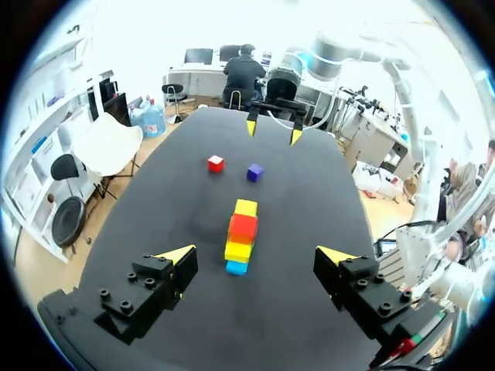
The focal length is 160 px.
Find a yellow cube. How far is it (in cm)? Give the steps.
Location: (244, 208)
Opposite edges: (235, 205), (256, 209)
Apparent span = sqrt((256 - 235)**2 + (209 - 205)**2) = 21 px
Real span ~ 3.4 cm
Distance from the camera = focal length * real span / apparent span = 160 * 3.4 / 21 = 25.9 cm
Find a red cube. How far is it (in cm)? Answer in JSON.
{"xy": [215, 161], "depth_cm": 40.6}
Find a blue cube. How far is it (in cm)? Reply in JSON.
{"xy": [237, 268], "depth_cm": 24.4}
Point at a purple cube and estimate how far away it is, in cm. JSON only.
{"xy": [255, 171], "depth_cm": 40.4}
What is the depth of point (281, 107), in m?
0.356
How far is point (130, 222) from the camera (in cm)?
27.9
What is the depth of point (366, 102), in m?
1.499
